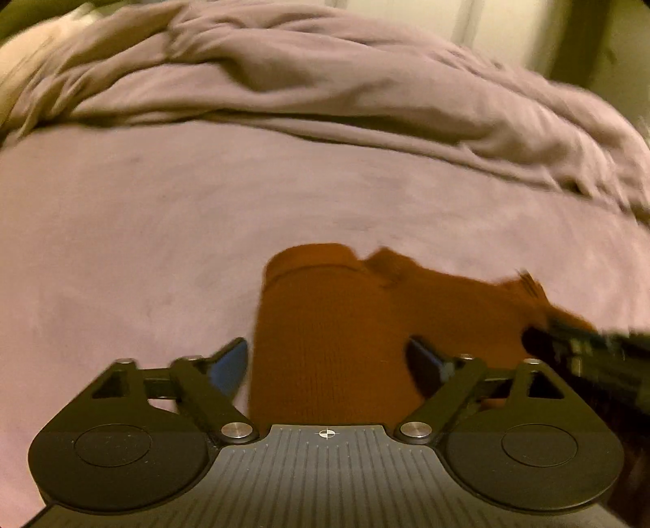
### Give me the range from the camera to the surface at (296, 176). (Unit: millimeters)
About 265 millimeters from the camera.

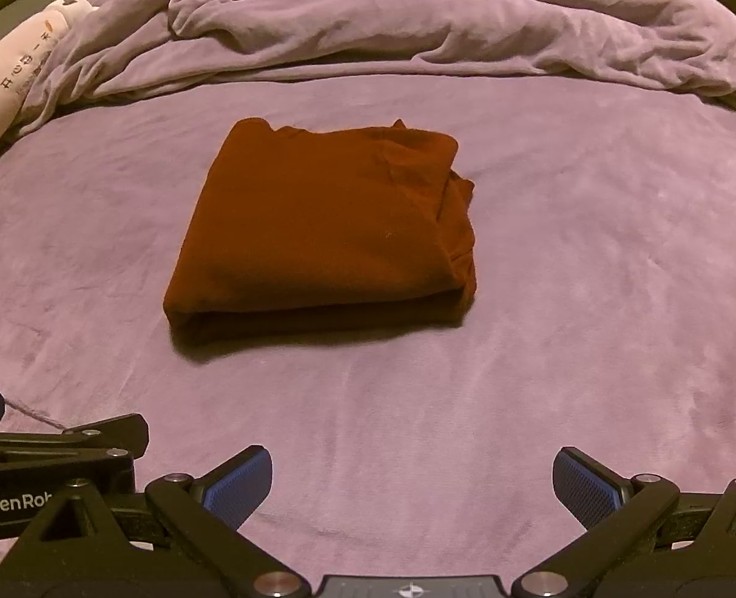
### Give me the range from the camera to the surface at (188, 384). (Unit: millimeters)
About 306 millimeters from the camera.

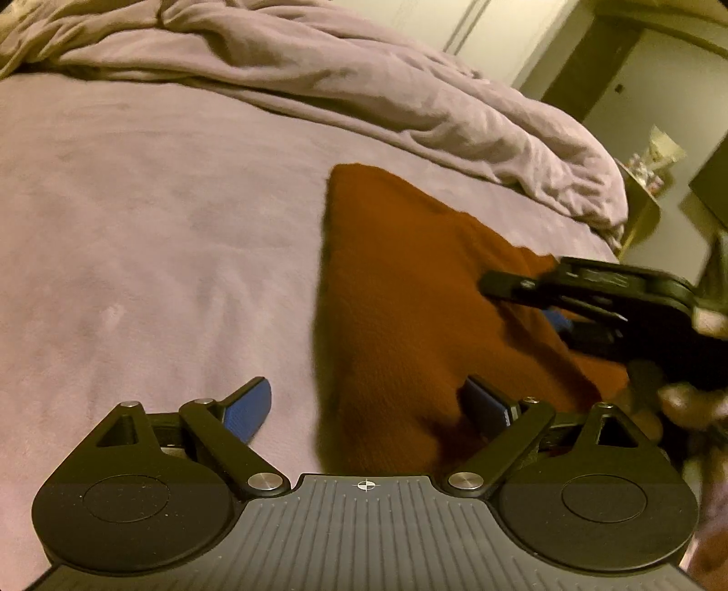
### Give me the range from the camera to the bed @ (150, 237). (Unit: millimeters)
About 194 millimeters from the camera.

